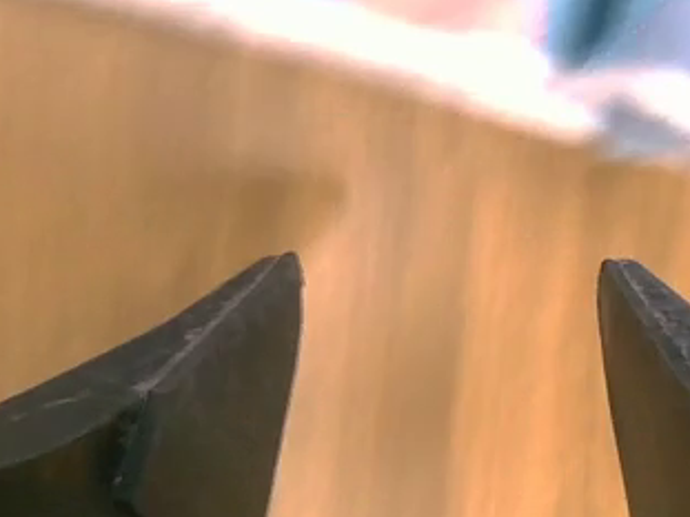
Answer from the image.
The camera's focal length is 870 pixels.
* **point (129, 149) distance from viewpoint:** 7.4 inches.
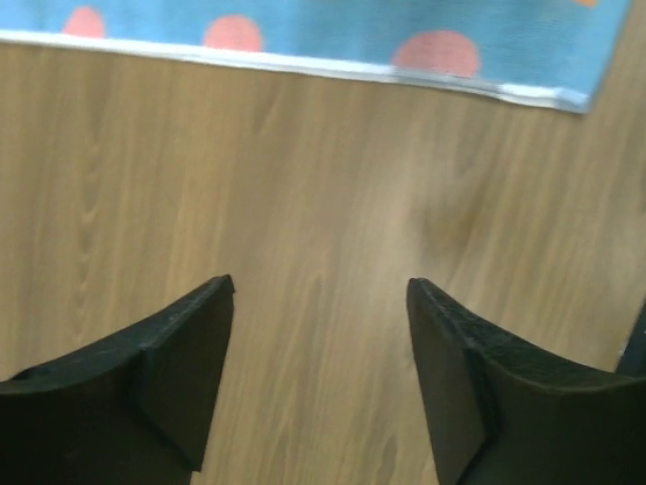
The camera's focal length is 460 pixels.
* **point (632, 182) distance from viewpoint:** 8.7 inches.
